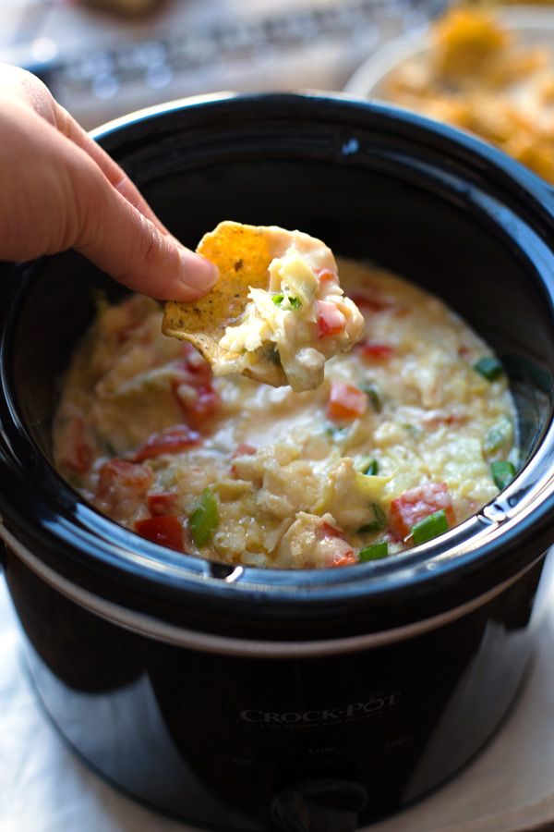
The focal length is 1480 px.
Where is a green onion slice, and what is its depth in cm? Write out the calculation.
Pixel: (204, 518)
Edges: (198, 545), (209, 488)
Apparent size = sqrt((209 - 198)^2 + (545 - 488)^2) = 58 px
Physical size ≈ 1.8 cm
Distance from the camera = focal length * physical size / apparent size = 1480 * 1.8 / 58 = 45.9 cm
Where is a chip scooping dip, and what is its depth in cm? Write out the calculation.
Pixel: (268, 308)
Edges: (168, 302), (360, 337)
Apparent size = sqrt((360 - 168)^2 + (337 - 302)^2) = 195 px
Physical size ≈ 5.6 cm
Distance from the camera = focal length * physical size / apparent size = 1480 * 5.6 / 195 = 42.5 cm
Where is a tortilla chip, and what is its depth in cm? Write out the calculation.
Pixel: (226, 293)
Edges: (202, 354), (246, 226)
Apparent size = sqrt((246 - 202)^2 + (354 - 226)^2) = 135 px
Physical size ≈ 4.0 cm
Distance from the camera = focal length * physical size / apparent size = 1480 * 4.0 / 135 = 43.9 cm
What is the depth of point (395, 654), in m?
0.391
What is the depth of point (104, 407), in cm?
50.4
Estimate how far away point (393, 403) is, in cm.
50.7
